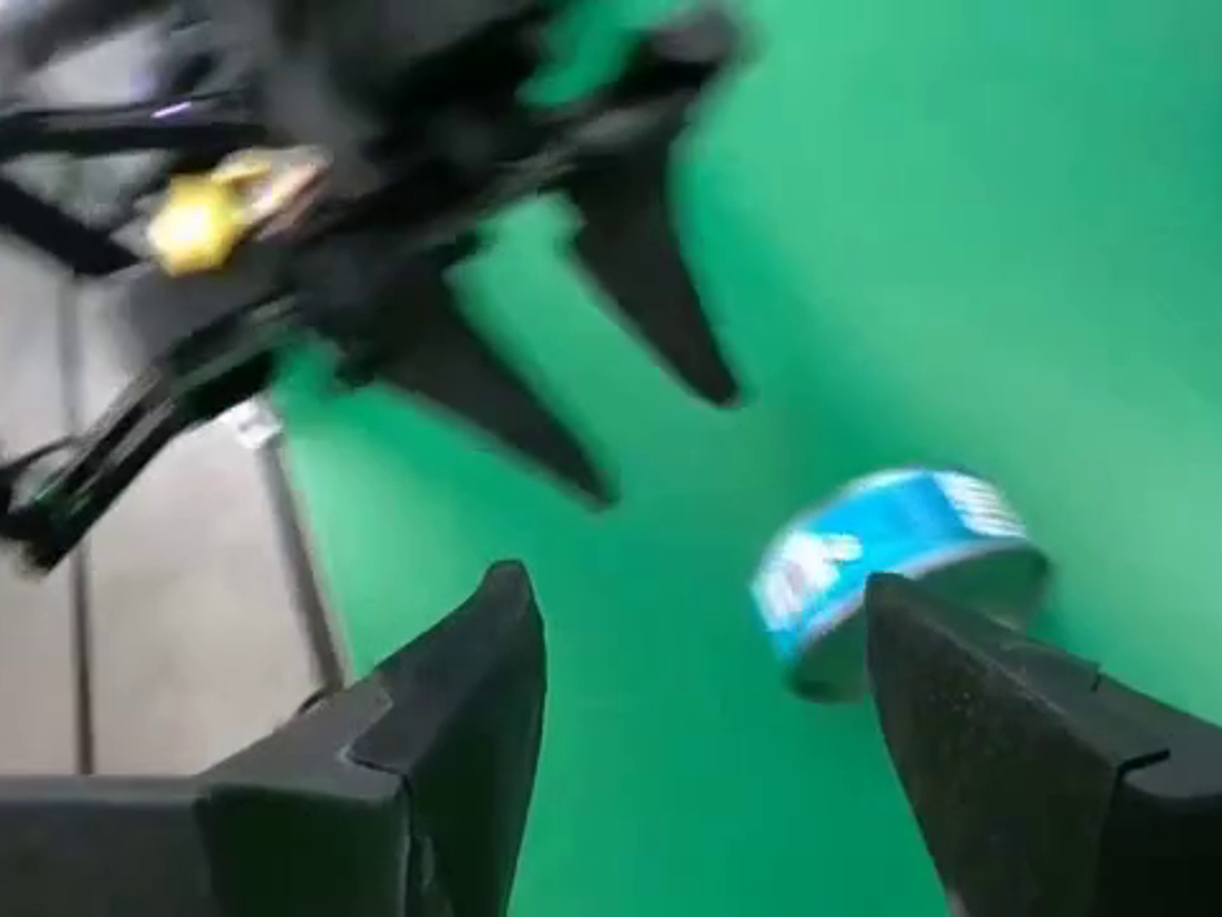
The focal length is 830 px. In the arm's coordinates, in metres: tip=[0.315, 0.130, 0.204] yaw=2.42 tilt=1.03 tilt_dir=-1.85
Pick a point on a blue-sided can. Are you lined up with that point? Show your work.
Blue-sided can: at (920, 523)
Spot straight below the gripper: (1047, 794)
Offset right in the image ≈ -0.002 m
Offset up in the image ≈ 0.060 m
Image right, in the arm's axes = (cos(yaw), sin(yaw)) = (cos(2.42), sin(2.42)) = (-0.751, 0.661)
Image up, in the arm's axes = (-sin(yaw), cos(yaw)) = (-0.661, -0.751)
Move = offset right × image right + offset up × image up = -0.002 × (-0.751, 0.661) + 0.060 × (-0.661, -0.751) = (-0.038, -0.046) m
Goal = tip + move = (0.315, 0.130) + (-0.038, -0.046) = (0.277, 0.084) m
Distance to move = √((-0.038)² + (-0.046)²) = 0.060 m
Lined up (within 0.02 m)? 0.060 ≥ 0.02, so no
